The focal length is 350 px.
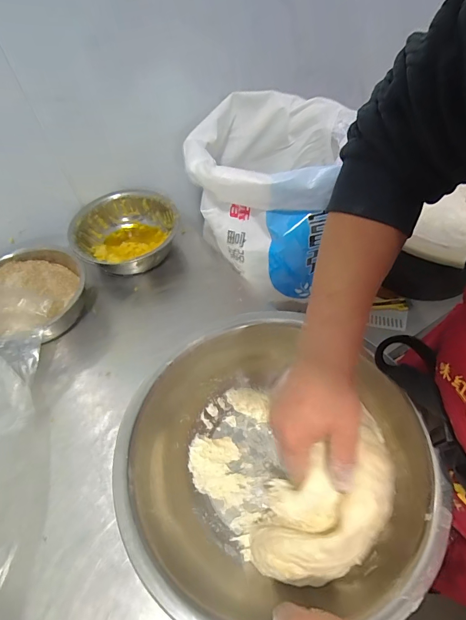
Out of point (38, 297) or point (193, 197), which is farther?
point (193, 197)

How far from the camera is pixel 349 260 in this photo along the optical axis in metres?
0.318

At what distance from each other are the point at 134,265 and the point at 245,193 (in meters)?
0.237

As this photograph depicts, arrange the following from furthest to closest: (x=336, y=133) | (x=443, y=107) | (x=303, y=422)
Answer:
1. (x=336, y=133)
2. (x=303, y=422)
3. (x=443, y=107)

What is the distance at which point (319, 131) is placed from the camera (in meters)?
0.664

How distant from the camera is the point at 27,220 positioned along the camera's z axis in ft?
2.259

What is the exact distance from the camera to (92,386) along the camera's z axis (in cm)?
55.4

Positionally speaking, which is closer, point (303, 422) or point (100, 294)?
point (303, 422)

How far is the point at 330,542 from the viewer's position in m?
0.320

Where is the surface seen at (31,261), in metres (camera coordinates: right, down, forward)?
(-0.366, -0.088, 0.656)

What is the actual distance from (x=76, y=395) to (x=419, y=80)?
0.557 meters

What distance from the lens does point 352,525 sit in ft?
1.049

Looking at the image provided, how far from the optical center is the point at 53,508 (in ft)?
1.493

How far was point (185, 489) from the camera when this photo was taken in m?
0.445

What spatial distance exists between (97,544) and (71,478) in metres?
0.090

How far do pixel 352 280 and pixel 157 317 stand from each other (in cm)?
39.7

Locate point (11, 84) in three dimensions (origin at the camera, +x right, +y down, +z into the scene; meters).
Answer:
(-0.331, -0.336, 0.552)

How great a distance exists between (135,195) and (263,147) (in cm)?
28.4

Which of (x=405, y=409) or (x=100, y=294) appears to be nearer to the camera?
(x=405, y=409)

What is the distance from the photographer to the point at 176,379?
0.460m

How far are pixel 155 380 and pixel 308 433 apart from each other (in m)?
0.205

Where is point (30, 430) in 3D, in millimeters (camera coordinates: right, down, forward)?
(-265, 159, 463)

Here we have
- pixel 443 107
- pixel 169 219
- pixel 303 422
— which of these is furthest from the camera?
pixel 169 219
